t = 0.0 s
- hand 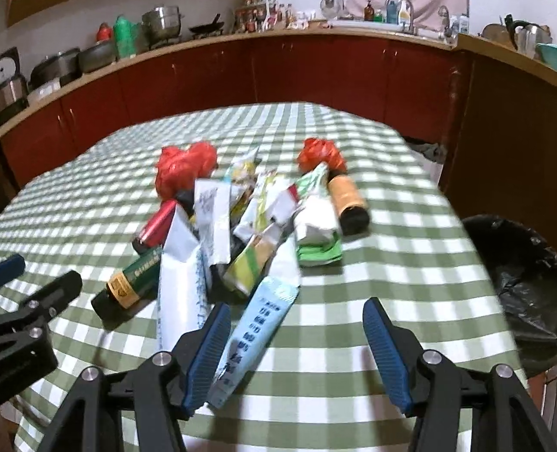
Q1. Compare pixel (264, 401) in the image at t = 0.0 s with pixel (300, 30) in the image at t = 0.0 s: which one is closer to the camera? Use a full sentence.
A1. Looking at pixel (264, 401) in the image at t = 0.0 s and pixel (300, 30) in the image at t = 0.0 s, what sits nearer the lens is pixel (264, 401) in the image at t = 0.0 s.

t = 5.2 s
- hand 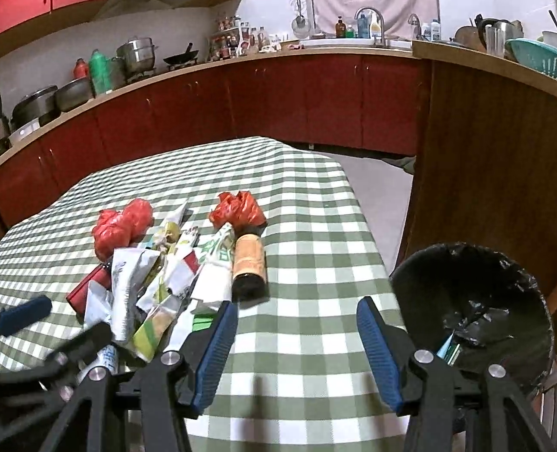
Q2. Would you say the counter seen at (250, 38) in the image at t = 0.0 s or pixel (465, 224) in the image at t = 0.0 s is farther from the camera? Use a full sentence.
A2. Between the counter seen at (250, 38) in the image at t = 0.0 s and pixel (465, 224) in the image at t = 0.0 s, the greater distance from the camera belongs to the counter seen at (250, 38) in the image at t = 0.0 s.

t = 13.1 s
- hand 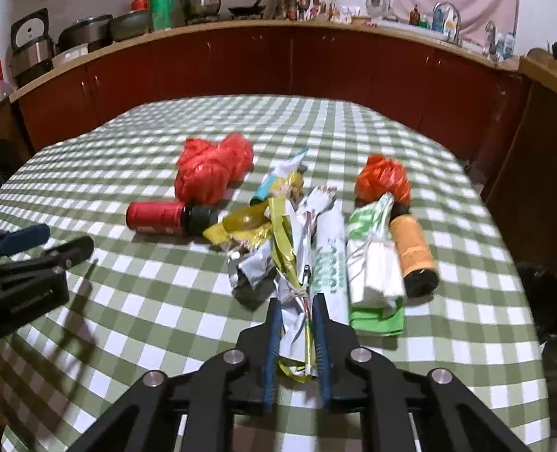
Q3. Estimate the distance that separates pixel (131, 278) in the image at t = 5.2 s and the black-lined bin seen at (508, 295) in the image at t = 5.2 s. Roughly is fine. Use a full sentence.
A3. The estimated distance from the black-lined bin seen at (508, 295) in the image at t = 5.2 s to pixel (131, 278) in the image at t = 5.2 s is 16 inches.

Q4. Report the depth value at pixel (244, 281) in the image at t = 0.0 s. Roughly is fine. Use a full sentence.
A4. The range from the camera to pixel (244, 281) in the image at t = 0.0 s is 6 inches.

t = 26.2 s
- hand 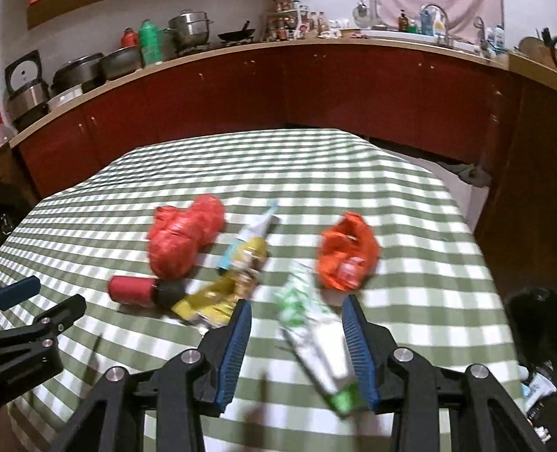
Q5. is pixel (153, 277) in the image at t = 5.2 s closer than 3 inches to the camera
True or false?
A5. false

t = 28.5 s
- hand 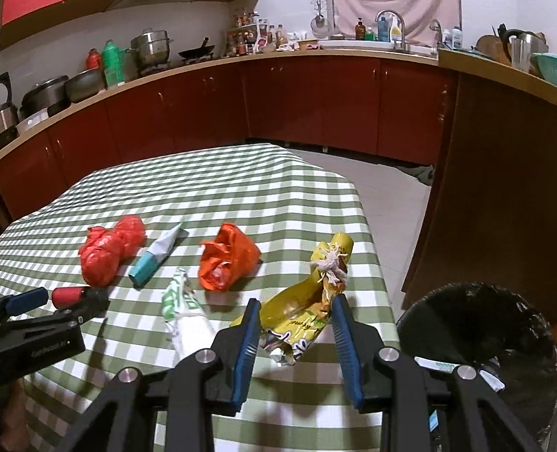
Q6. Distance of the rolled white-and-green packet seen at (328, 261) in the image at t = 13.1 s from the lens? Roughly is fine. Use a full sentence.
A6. The rolled white-and-green packet seen at (328, 261) in the image at t = 13.1 s sits 6 inches from the camera.

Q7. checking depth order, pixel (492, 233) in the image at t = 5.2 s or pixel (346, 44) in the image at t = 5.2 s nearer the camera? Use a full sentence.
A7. Of pixel (492, 233) in the image at t = 5.2 s and pixel (346, 44) in the image at t = 5.2 s, the shallower in depth is pixel (492, 233) in the image at t = 5.2 s.

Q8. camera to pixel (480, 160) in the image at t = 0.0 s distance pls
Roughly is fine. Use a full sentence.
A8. The z-distance from the camera to pixel (480, 160) in the image at t = 0.0 s is 20 inches.

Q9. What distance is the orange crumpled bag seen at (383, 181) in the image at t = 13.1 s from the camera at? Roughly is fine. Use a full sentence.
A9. From the look of it, the orange crumpled bag seen at (383, 181) in the image at t = 13.1 s is 7 inches from the camera.

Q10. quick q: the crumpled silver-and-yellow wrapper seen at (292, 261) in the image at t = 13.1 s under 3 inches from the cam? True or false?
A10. false

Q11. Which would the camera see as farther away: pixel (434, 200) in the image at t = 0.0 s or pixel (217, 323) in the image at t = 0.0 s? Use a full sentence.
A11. Of the two, pixel (434, 200) in the image at t = 0.0 s and pixel (217, 323) in the image at t = 0.0 s, the farther is pixel (434, 200) in the image at t = 0.0 s.

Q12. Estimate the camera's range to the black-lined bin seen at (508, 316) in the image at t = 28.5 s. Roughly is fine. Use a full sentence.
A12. The camera sees the black-lined bin seen at (508, 316) in the image at t = 28.5 s at a depth of 8 inches.

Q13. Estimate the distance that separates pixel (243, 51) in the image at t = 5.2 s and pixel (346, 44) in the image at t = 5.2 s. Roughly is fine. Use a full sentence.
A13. Pixel (346, 44) in the image at t = 5.2 s lies at a distance from pixel (243, 51) in the image at t = 5.2 s of about 33 inches.

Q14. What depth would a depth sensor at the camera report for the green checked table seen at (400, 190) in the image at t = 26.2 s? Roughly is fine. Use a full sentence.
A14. The green checked table seen at (400, 190) in the image at t = 26.2 s appears at a camera distance of 10 inches.

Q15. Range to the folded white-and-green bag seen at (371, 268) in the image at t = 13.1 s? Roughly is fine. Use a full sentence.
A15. The distance between the lens and the folded white-and-green bag seen at (371, 268) in the image at t = 13.1 s is 5 inches.

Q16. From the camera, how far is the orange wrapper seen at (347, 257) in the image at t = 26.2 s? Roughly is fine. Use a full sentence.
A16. The camera sees the orange wrapper seen at (347, 257) in the image at t = 26.2 s at a depth of 7 inches.

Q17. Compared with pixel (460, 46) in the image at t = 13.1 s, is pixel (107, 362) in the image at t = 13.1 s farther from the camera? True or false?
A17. false

